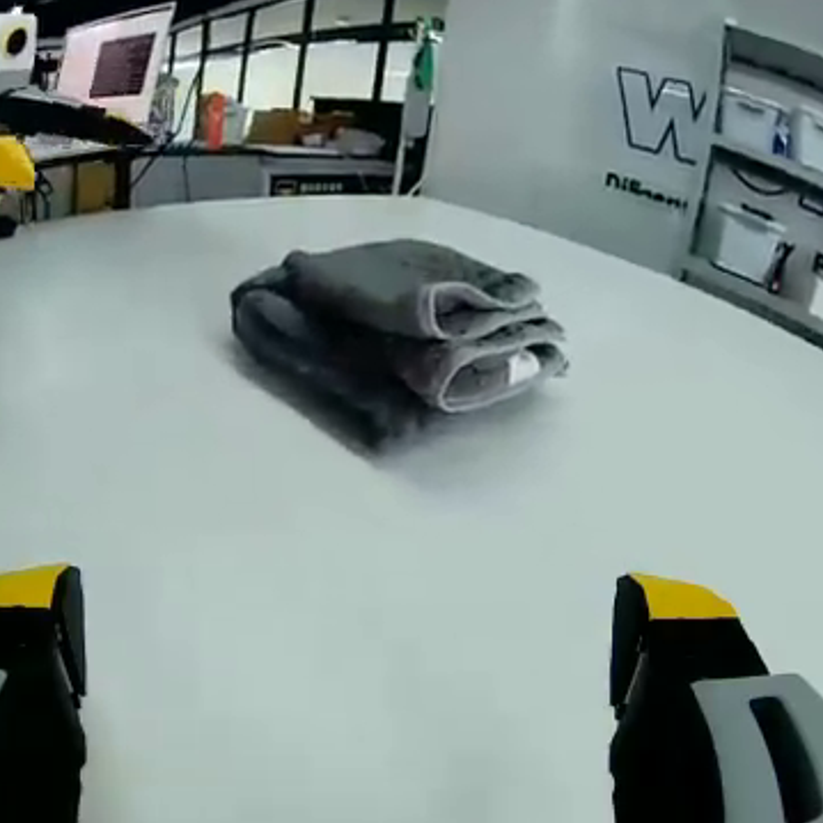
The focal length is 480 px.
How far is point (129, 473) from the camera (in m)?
0.21
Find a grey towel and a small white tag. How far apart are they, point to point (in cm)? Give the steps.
Grey towel: at (404, 287), depth ≈ 27.0 cm
Small white tag: at (521, 365), depth ≈ 28.1 cm
Difference in the image plane ≈ 8.6 cm
Depth difference = 28.1 - 27.0 = 1.1 cm
Total distance = sqrt(difference in the image plane^2 + depth difference^2) = sqrt(8.6^2 + 1.1^2) = 8.7 cm
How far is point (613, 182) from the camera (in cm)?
214.5
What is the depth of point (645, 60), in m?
1.82
